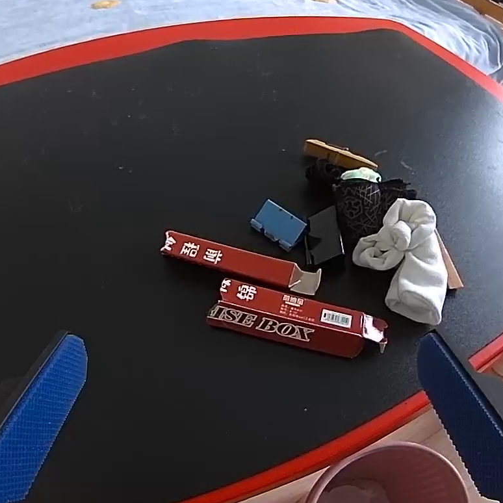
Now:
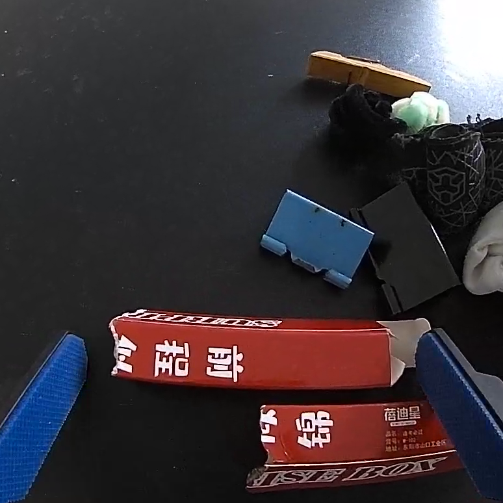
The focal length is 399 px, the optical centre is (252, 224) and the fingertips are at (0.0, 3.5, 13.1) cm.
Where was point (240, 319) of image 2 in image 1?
[226, 244]
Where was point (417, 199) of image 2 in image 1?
[336, 214]
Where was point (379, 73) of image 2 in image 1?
[344, 155]
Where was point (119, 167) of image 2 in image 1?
[190, 176]
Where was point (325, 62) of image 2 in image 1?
[314, 146]
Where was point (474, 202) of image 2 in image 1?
[371, 219]
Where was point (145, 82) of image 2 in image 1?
[214, 138]
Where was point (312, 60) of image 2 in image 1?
[307, 144]
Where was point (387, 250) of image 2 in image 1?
[319, 241]
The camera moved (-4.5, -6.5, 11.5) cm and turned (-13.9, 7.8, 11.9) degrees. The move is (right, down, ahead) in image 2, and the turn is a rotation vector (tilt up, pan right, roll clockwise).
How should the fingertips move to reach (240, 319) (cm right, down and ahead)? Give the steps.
Same point in image 1: (226, 244)
Lens distortion: small
Corrected for the turn = (226, 244) rotated by (13.9, -7.8, -11.9) degrees = (164, 157)
Disparity in y = 157 - 319 = -162 px
Pixels from centre = 157 - 224 = -67 px
Depth = (focal length * move down - pixels from centre * move ahead) / disparity = (399 * (-6.5) - (-67) * 11.5) / (-162) = (-2593.5 - (-770.5)) / (-162) = -1823 / (-162) = 11.3 cm
Right of the camera = (x - centre x) * depth / focal length = (240 - 252) * 11.3 / 399 = -0.3 cm
Down from the camera = (y - centre y) * depth / focal length = (319 - 224) * 11.3 / 399 = 2.7 cm
From the fingertips = (right, down, depth) - fingertips = (-0.3, 2.7, 11.3) - (0.0, 3.5, 13.1) = (-0.3, -0.8, -1.8) cm
Between the fingers? maybe
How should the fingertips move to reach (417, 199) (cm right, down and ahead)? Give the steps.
Same point in image 1: (336, 214)
Lens distortion: noticeable, but triangulation still works here
Corrected for the turn = (336, 214) rotated by (13.9, -7.8, -11.9) degrees = (269, 104)
Disparity in x = 269 - 417 = -148 px
Pixels from centre = 269 - 252 = 17 px
Depth = (focal length * move right - pixels from centre * move ahead) / disparity = (399 * (-4.5) - 17 * 11.5) / (-148) = (-1795.5 - 195.5) / (-148) = -1991 / (-148) = 13.5 cm
Right of the camera: about 6.0 cm
Down from the camera: about -0.9 cm
From the fingertips = (right, down, depth) - fingertips = (6.0, -0.9, 13.5) - (0.0, 3.5, 13.1) = (6.0, -4.4, 0.4) cm
Between the fingers? no
